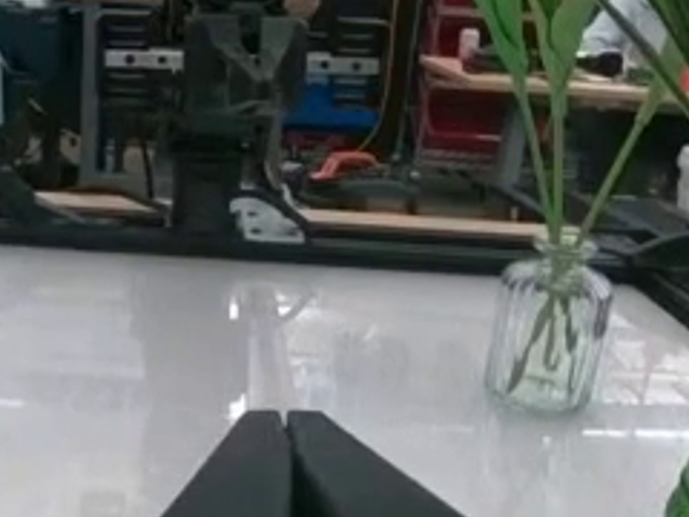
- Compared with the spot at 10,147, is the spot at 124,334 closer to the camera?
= Yes
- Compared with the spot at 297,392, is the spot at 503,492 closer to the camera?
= Yes
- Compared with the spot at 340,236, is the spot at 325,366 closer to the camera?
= Yes
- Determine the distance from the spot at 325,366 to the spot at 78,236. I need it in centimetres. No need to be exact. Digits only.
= 27
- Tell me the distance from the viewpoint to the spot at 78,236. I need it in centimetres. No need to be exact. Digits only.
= 73
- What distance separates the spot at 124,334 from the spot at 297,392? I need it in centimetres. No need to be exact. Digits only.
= 12
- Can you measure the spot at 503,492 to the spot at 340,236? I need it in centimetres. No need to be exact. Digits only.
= 38
